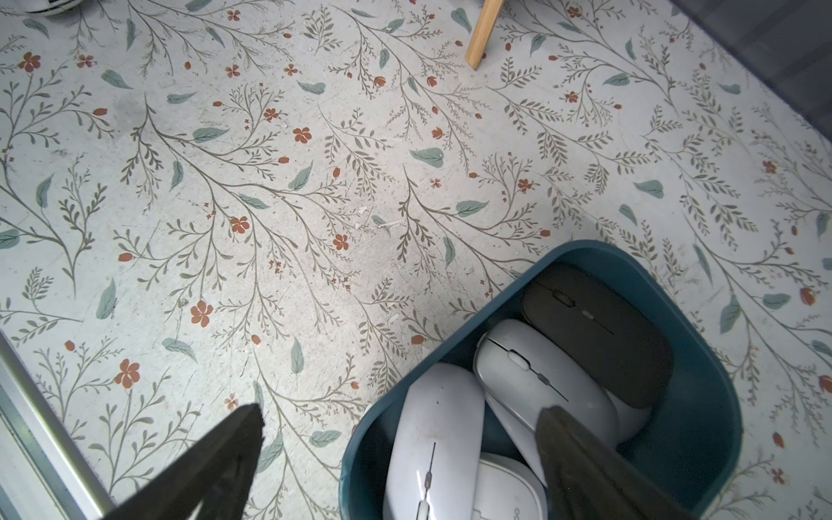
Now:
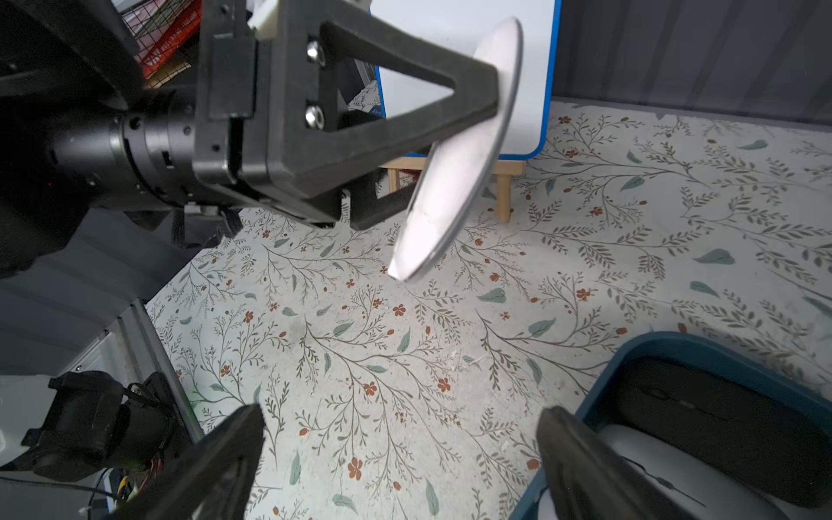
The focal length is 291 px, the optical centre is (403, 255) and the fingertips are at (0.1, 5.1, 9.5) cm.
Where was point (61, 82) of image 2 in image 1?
out of view
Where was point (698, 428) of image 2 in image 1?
[588, 337]
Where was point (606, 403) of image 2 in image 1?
[514, 299]
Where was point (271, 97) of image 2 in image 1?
out of view
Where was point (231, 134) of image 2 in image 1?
out of view
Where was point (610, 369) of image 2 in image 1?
[535, 270]
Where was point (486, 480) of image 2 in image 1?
[364, 347]
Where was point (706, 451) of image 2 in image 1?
[585, 357]
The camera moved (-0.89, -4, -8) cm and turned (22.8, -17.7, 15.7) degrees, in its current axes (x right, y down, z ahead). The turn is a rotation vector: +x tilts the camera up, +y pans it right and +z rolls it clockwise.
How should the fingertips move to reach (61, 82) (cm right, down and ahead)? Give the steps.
Same point in image 1: out of view, so can't triangulate
Depth: about 11.2 cm
Right of the camera: about -13.2 cm
Down from the camera: about -6.2 cm
From the fingertips = (right, down, depth) - fingertips = (-13.2, -6.2, 11.2) - (0.1, 5.1, 9.5) = (-13.3, -11.3, 1.7) cm
Between the fingers? no
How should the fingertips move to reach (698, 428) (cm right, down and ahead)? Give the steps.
Same point in image 1: (588, 337)
Lens distortion: small
With the camera's turn undone = (588, 337) rotated by (-22.8, 17.7, -15.7) degrees = (875, 438)
Shift in x = 875 - 698 = 177 px
Pixels from centre = 875 - 403 = 472 px
Depth = (focal length * move right - pixels from centre * move ahead) / shift = (291 * (-0.89) - 472 * (-8)) / 177 = (-258.99 - (-3776)) / 177 = 3517.01 / 177 = 19.9 cm
Right of the camera: about 20.2 cm
Down from the camera: about 11.0 cm
From the fingertips = (right, down, depth) - fingertips = (20.2, 11.0, 19.9) - (0.1, 5.1, 9.5) = (20.1, 5.9, 10.4) cm
Between the fingers? no
